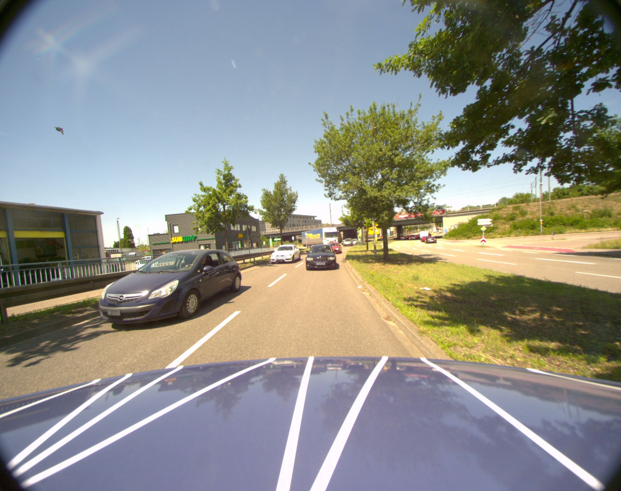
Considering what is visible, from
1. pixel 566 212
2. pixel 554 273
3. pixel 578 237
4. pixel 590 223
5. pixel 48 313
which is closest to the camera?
pixel 48 313

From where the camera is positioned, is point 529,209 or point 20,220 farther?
point 529,209

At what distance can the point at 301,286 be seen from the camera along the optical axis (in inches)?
329

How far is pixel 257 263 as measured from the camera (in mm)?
16776

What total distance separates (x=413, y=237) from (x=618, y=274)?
210 feet

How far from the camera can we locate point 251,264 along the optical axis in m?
16.1

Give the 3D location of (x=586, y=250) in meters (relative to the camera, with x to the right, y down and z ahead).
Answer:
(22.75, 0.18, 18.06)

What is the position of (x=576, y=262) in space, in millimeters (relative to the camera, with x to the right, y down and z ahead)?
(14187, 782, 11705)

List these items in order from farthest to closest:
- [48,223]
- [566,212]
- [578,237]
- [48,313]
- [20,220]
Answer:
[566,212]
[578,237]
[48,223]
[20,220]
[48,313]

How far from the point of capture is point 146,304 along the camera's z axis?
160 inches

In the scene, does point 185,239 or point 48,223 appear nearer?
point 48,223

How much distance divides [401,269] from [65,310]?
39.8ft

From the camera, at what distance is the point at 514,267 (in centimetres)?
1055

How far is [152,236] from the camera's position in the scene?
106 ft

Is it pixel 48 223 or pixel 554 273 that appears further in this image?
pixel 48 223

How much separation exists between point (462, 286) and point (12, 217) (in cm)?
2610

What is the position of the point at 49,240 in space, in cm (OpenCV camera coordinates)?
(-2389, -66, 1988)

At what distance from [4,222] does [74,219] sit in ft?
13.2

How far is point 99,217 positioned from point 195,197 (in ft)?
44.7

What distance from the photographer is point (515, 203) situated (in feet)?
167

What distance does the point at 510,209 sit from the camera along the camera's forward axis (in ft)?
157

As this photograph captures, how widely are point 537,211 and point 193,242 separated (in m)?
64.3

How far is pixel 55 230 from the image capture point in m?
17.0
